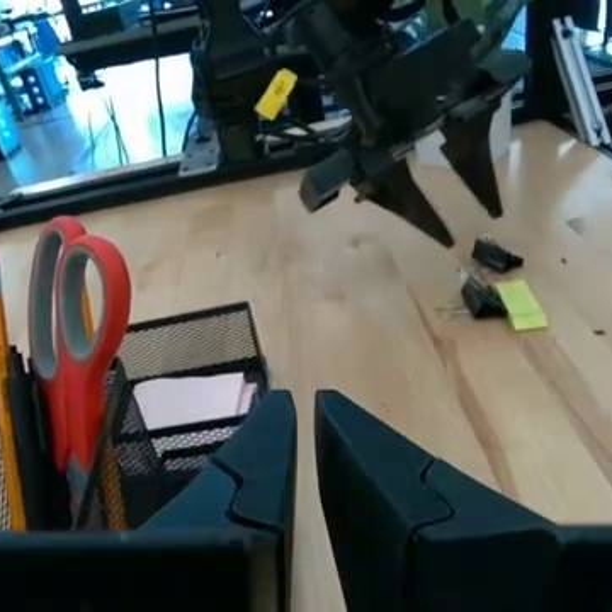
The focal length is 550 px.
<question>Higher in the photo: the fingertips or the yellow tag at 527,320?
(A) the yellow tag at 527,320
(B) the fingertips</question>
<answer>A</answer>
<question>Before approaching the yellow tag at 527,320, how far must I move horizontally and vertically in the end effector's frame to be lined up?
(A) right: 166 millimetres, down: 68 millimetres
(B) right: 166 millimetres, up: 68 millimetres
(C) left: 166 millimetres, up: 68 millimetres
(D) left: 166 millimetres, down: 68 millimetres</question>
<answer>A</answer>
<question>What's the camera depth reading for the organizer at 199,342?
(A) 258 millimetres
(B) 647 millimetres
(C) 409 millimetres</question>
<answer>C</answer>
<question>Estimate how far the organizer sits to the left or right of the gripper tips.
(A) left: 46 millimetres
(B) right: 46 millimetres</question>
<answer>A</answer>
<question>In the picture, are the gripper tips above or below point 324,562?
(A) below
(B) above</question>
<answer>B</answer>
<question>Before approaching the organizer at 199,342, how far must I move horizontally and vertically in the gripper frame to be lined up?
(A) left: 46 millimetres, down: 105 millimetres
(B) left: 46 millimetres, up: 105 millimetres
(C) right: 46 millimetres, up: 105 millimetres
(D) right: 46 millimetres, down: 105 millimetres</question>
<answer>A</answer>
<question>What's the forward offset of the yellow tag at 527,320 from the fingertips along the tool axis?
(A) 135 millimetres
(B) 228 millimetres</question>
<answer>B</answer>
